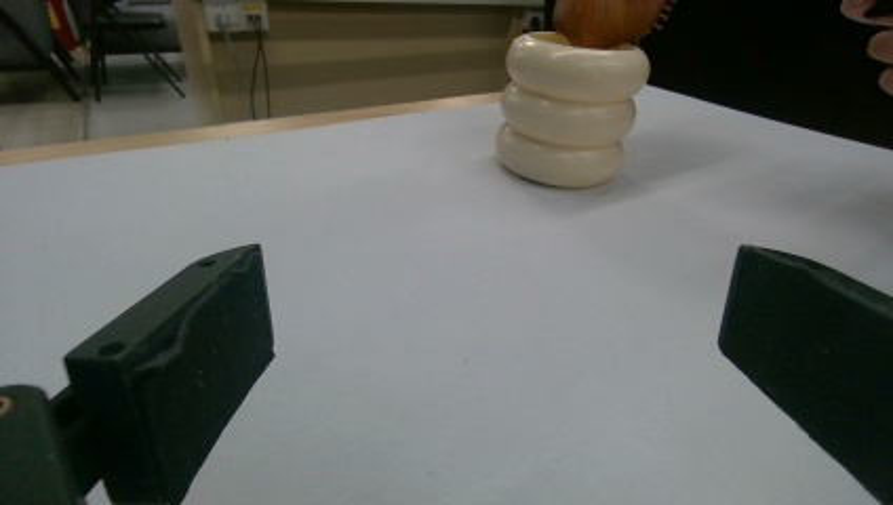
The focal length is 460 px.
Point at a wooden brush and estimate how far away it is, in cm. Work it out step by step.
Location: (599, 24)
Opposite edges: (554, 24), (662, 24)
Size in the image = 662 - 554 = 108 px
Physical size ≈ 7.7 cm
Distance from the camera = focal length × physical size / size in the image = 460 × 7.7 / 108 = 32.8 cm
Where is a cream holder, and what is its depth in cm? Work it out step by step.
Location: (569, 108)
Opposite edges: (558, 186), (580, 49)
Size in the image = √((580 - 558)² + (186 - 49)²) = 139 px
Physical size ≈ 9.5 cm
Distance from the camera = focal length × physical size / size in the image = 460 × 9.5 / 139 = 31.4 cm
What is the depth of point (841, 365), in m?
0.069
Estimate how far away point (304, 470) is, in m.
0.154
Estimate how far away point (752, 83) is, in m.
0.790
